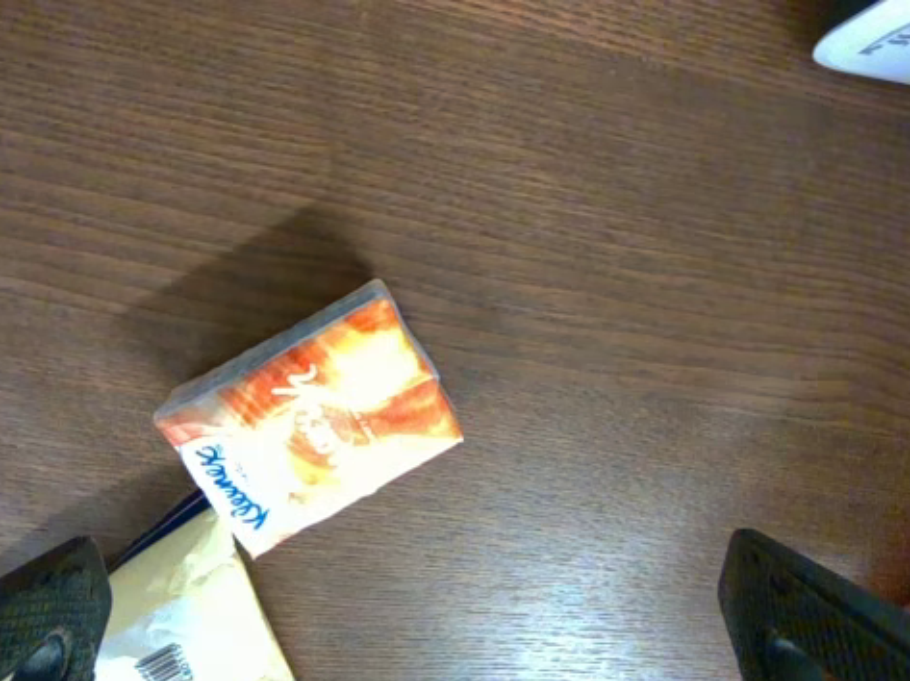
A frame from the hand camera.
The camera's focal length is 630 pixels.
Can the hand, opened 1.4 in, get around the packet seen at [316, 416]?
no
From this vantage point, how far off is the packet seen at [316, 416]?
6.8 in
